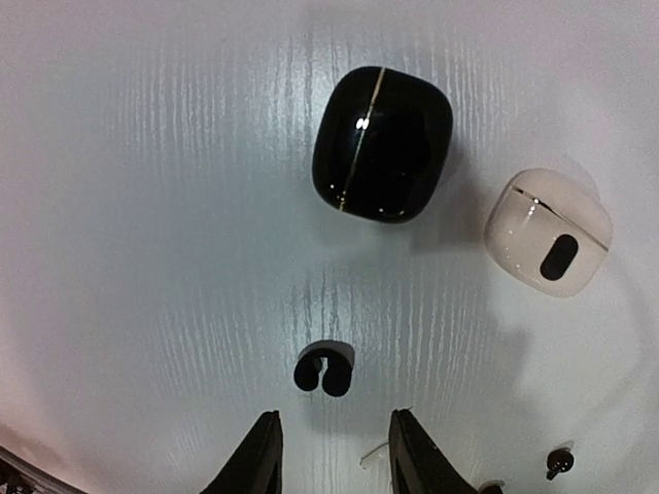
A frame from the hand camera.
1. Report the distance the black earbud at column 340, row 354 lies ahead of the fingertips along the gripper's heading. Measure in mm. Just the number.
60
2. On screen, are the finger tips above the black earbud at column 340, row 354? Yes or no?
No.
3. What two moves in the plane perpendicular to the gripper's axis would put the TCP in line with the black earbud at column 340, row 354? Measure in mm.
right 3, then down 25
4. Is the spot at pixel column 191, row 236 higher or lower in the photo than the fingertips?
Higher.
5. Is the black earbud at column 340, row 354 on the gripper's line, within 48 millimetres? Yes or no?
Yes.
